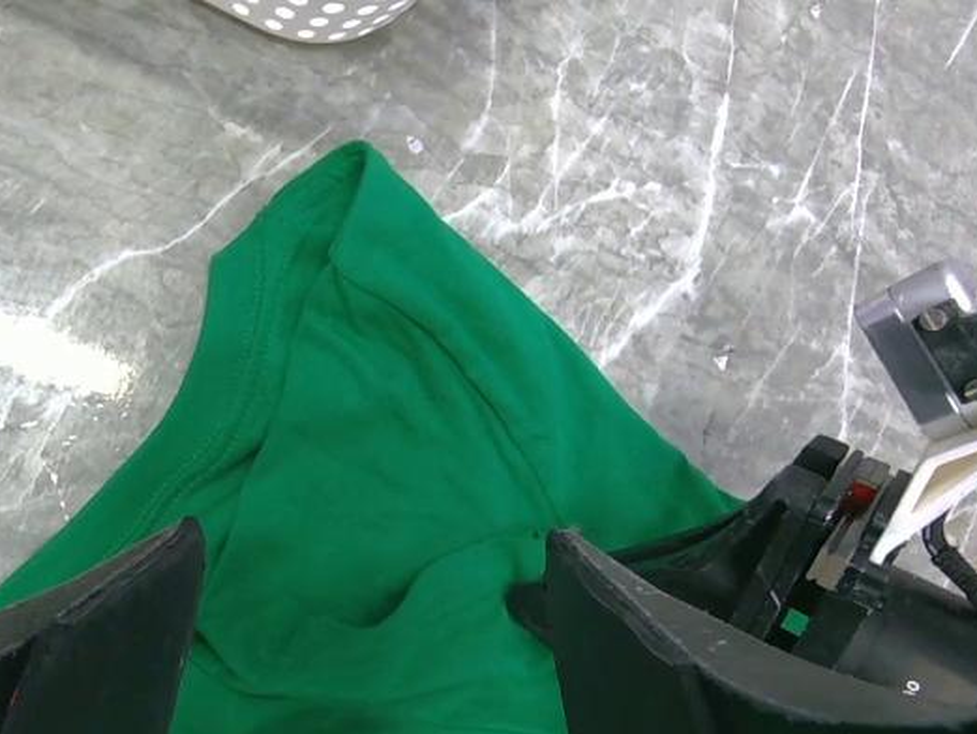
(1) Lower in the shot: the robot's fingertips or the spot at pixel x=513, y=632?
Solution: the spot at pixel x=513, y=632
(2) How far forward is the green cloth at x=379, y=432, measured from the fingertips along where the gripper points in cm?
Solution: 9.6cm
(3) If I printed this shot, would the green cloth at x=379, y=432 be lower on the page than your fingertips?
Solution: no
